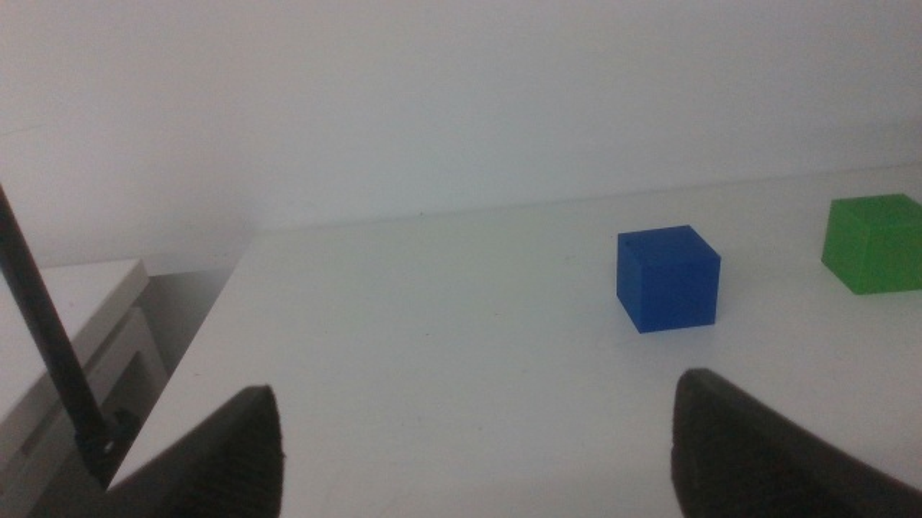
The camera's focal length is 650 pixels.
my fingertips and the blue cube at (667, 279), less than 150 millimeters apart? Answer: nope
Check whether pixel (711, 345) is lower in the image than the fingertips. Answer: nope
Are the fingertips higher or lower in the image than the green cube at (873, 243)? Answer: lower
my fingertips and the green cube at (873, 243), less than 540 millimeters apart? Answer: yep
